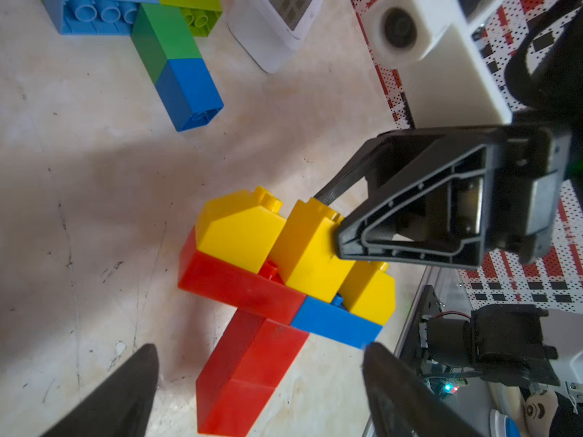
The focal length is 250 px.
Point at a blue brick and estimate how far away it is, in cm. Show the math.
Position in the image: (184, 84)
Edge pixels: (163, 103), (212, 81)
Apparent size = √((212 - 163)² + (103 - 81)²) = 54 px
Actual size ≈ 4.2 cm
Distance = focal length · actual size / apparent size = 250 · 4.2 / 54 = 19.4 cm
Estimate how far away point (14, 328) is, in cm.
12.6
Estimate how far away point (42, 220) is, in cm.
14.1
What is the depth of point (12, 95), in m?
0.143
